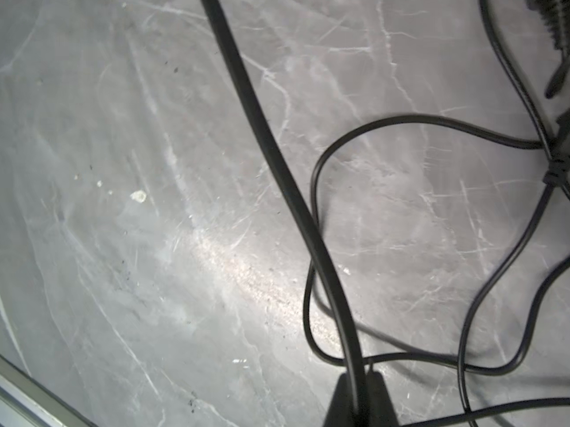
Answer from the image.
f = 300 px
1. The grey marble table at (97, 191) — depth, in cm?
About 29.1 cm.
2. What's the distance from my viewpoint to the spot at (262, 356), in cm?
About 24.7 cm.
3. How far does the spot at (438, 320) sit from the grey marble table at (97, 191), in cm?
About 29.2 cm.
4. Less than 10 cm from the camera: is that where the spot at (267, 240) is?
No.
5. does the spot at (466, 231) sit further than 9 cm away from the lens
Yes.
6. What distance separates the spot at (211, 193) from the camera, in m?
About 0.254 m.
